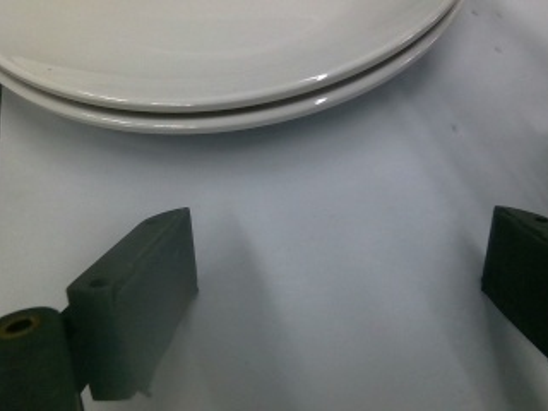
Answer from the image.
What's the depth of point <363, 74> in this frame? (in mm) 108 millimeters
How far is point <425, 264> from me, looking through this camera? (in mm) 102 millimeters
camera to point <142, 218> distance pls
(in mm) 119 millimeters
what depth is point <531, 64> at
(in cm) 13.1 centimeters
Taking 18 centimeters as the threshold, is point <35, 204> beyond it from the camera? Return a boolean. false
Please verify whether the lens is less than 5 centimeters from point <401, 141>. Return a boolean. false
